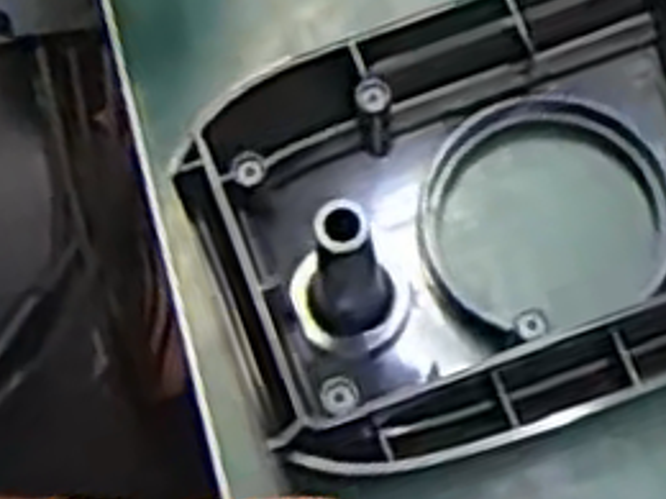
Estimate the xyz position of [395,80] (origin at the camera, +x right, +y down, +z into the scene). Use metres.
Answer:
(0.015, -0.041, 0.383)

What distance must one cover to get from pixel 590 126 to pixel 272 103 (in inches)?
3.08

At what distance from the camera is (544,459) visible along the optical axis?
36.8 cm

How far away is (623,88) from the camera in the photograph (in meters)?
0.39

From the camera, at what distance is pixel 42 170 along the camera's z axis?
59.3cm

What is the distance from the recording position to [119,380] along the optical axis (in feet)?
1.82

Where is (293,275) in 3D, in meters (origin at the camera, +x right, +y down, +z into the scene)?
(-0.009, 0.006, 0.380)

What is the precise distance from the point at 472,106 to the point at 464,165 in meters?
0.02

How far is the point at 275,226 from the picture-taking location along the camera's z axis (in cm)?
38.0

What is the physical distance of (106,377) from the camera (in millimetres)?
557

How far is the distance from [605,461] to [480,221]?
0.07 m

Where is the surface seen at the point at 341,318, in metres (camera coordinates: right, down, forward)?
(0.002, 0.016, 0.368)

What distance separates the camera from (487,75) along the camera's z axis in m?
0.38

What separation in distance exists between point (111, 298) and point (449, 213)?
208 mm

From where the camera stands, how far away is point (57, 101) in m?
0.58

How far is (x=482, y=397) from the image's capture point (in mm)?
361
